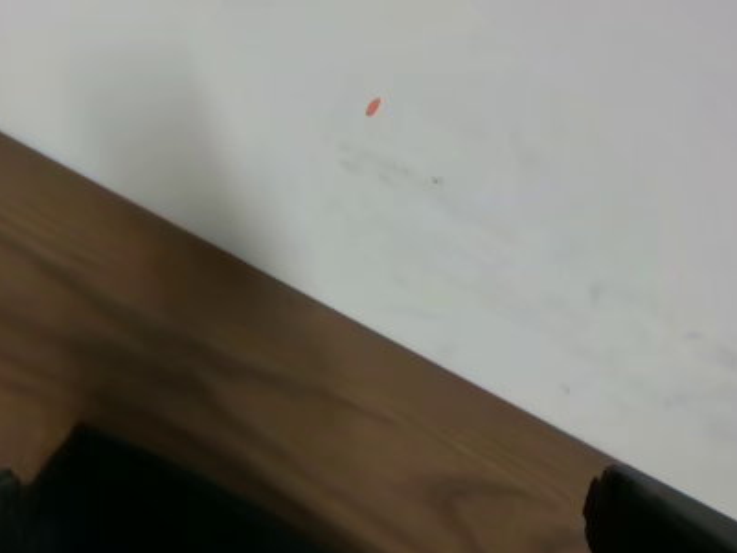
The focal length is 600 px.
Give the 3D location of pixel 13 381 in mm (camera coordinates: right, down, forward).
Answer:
(-204, 60, 322)

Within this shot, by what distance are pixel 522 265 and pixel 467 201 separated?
0.06m

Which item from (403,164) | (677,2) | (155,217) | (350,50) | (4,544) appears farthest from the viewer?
(155,217)

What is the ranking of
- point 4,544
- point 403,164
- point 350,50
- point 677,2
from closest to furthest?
1. point 4,544
2. point 677,2
3. point 350,50
4. point 403,164

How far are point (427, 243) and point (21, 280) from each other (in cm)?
26.0

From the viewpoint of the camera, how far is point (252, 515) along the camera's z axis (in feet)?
1.13

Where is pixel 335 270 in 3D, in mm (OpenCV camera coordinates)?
(-25, -4, 430)

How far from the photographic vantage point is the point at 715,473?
0.48m

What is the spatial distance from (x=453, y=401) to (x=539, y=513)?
3.89 inches

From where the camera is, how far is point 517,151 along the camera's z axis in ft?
1.09

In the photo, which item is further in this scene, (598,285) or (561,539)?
(561,539)

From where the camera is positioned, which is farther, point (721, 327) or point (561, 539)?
point (561, 539)

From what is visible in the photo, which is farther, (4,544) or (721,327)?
(721,327)

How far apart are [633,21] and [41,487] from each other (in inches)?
14.46

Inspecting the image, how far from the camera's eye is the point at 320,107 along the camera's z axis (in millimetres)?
341

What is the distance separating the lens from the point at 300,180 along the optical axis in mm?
380

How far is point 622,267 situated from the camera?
0.37m

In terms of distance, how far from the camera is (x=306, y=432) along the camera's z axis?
1.282 ft

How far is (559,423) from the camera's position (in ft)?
1.61

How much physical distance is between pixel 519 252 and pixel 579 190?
0.186 ft

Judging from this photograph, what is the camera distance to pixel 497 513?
1.390 feet

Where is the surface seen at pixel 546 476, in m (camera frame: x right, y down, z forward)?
(0.134, 0.152, 0.464)

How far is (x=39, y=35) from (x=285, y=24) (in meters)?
0.16
